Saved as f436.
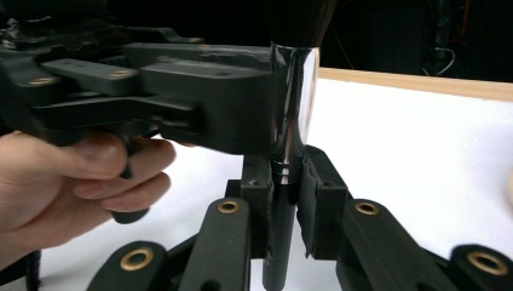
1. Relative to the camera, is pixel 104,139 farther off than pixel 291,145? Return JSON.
{"answer": true}
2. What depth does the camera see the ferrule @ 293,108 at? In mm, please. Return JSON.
{"answer_mm": 69}
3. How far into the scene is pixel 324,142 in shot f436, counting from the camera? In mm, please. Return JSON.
{"answer_mm": 331}
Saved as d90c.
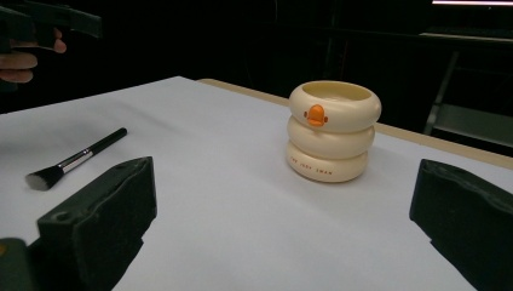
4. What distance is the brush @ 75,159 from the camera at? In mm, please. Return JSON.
{"answer_mm": 326}
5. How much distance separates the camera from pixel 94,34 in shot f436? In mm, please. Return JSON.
{"answer_mm": 125}
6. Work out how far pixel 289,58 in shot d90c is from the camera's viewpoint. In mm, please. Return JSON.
{"answer_mm": 1457}
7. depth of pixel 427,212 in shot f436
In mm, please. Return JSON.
{"answer_mm": 212}
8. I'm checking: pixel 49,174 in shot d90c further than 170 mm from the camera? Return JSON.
{"answer": true}
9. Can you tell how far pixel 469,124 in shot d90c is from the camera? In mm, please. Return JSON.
{"answer_mm": 1429}
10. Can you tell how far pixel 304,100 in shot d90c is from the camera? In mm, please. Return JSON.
{"answer_mm": 280}
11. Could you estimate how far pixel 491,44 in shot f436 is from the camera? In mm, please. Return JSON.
{"answer_mm": 1280}
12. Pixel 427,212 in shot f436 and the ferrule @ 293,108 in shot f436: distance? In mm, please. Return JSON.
{"answer_mm": 204}
